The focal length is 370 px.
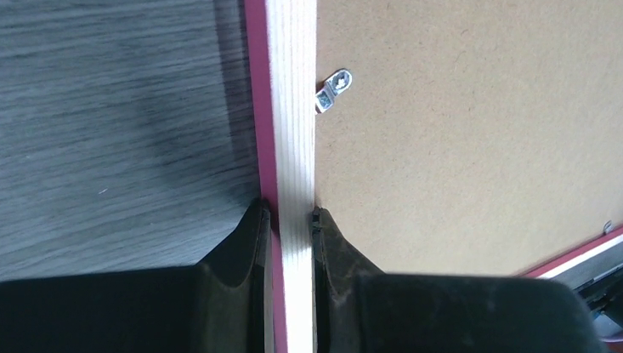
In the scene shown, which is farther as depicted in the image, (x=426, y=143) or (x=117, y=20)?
(x=426, y=143)

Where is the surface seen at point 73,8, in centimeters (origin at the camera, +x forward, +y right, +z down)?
(8.9, -6.0, -4.2)

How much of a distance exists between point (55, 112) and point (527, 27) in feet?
0.604

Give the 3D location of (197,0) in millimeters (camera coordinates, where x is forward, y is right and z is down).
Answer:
(101, -32, -49)

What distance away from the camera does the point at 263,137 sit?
0.130 m

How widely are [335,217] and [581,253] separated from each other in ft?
0.979

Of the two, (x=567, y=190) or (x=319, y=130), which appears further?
(x=567, y=190)

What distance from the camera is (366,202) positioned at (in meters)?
0.173

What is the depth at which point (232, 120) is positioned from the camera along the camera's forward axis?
0.125 m

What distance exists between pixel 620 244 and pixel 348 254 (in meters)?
0.448

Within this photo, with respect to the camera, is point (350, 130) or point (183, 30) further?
point (350, 130)

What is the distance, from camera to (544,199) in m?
0.259

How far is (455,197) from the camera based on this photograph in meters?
0.206

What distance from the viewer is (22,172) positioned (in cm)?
10.4

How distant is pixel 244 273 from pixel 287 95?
6.2cm

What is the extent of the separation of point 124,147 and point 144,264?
0.053 m

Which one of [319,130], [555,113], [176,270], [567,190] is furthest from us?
[567,190]

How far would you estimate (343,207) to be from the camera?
16.8 centimetres

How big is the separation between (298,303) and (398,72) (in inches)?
4.59

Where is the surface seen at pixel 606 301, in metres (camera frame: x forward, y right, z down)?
(0.473, 0.375, 0.159)

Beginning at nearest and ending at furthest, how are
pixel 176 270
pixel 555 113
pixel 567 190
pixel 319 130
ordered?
pixel 176 270, pixel 319 130, pixel 555 113, pixel 567 190

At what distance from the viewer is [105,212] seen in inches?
4.84

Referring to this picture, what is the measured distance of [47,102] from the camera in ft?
0.320
